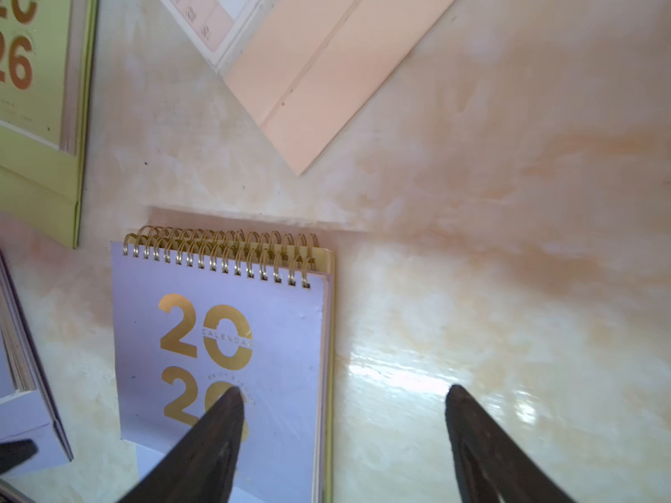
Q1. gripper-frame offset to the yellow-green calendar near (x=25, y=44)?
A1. 244 mm to the left / 120 mm up / 192 mm forward

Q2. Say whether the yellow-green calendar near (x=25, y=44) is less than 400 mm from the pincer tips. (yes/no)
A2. yes

